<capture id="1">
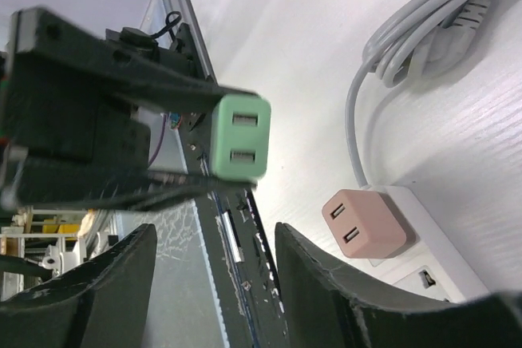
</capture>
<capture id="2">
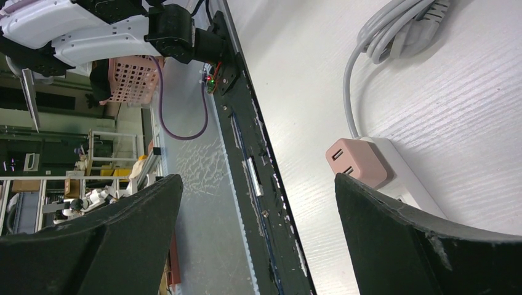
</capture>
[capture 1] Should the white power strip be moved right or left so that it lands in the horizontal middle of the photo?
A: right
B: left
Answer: B
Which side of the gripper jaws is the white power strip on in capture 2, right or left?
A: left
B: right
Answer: B
